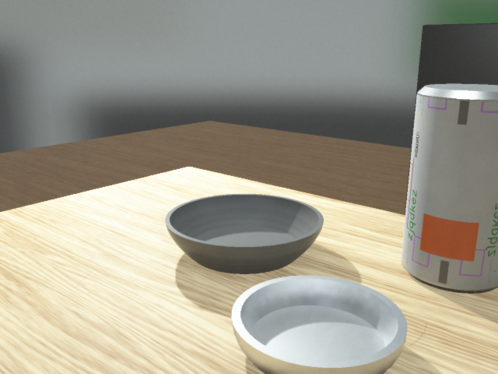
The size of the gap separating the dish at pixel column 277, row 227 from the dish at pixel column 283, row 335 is 29mm.
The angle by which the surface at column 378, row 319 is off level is 64 degrees.
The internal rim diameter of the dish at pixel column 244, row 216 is 108mm.
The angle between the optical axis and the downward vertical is 74 degrees.
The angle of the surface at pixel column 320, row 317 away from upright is 90 degrees.
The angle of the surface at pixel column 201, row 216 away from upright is 33 degrees.
